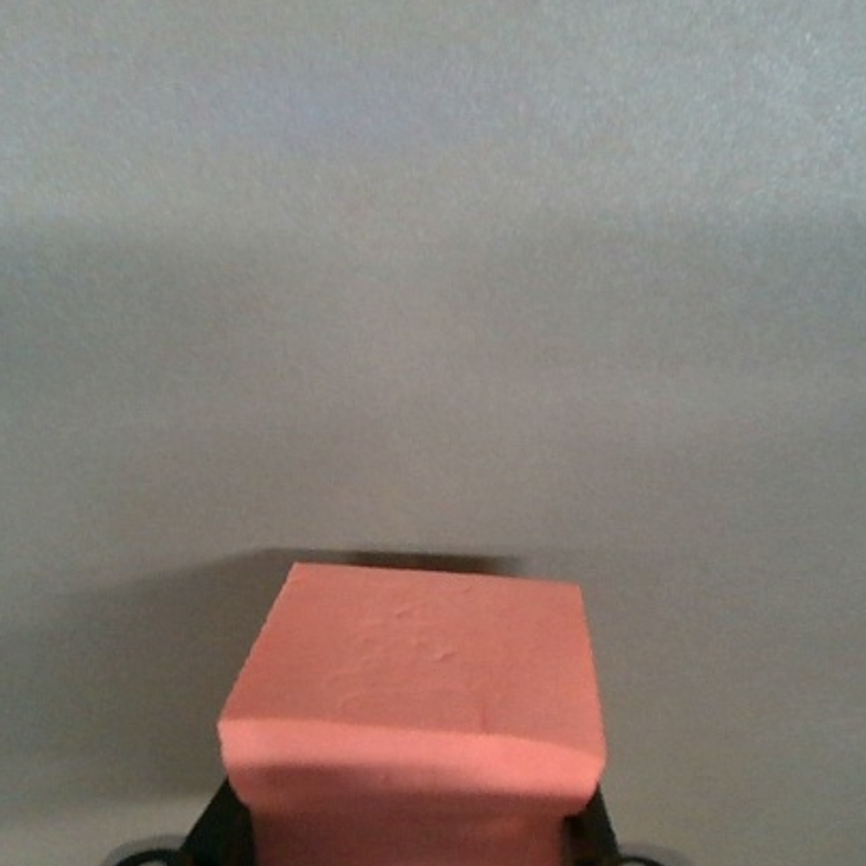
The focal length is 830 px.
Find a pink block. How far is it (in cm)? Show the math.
Pixel: (409, 728)
Opposite edges: (230, 777), (584, 801)
Apparent size = sqrt((584 - 230)^2 + (801 - 777)^2) = 355 px
Physical size ≈ 5.7 cm
Distance = focal length * physical size / apparent size = 830 * 5.7 / 355 = 13.3 cm
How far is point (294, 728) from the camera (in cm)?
12.6
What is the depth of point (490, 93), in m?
0.166
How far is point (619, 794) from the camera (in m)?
0.232
